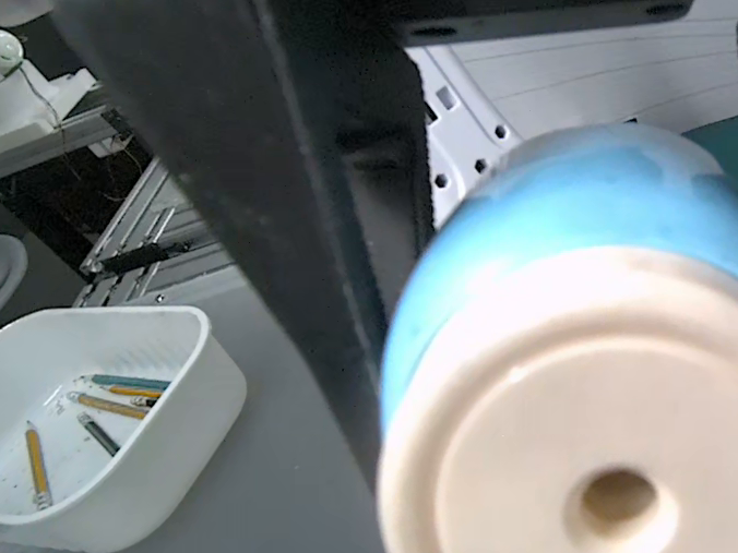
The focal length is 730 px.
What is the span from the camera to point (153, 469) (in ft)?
1.860

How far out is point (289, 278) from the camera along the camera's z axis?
9.7cm

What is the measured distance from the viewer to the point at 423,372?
0.071 metres

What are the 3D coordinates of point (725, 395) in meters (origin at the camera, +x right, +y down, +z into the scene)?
(0.031, 0.010, 0.061)

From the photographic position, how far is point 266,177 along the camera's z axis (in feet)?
0.301

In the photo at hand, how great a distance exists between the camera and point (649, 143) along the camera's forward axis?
0.087 metres

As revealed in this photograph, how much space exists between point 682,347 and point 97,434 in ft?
2.199

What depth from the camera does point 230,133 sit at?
90mm

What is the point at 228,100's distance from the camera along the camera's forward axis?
0.089 meters

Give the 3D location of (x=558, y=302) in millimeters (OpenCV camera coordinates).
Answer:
(16, 2, 64)

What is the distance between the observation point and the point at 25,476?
0.697 metres

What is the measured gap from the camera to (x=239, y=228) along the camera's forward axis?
95mm

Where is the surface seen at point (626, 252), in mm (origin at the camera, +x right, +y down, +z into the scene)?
(23, -2, 66)
